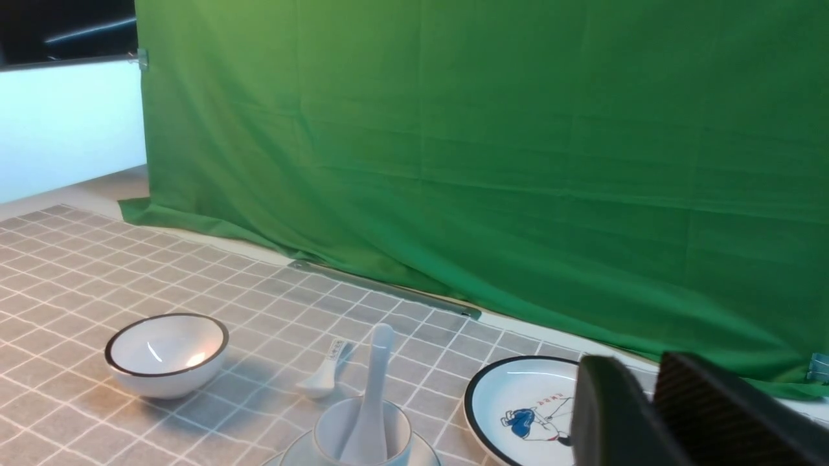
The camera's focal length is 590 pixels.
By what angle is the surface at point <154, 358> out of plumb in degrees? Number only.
67
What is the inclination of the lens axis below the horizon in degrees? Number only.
23
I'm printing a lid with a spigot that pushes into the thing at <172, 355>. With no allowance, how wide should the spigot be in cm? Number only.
10
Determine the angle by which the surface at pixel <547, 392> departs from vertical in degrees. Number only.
85
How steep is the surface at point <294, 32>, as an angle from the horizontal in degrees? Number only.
86
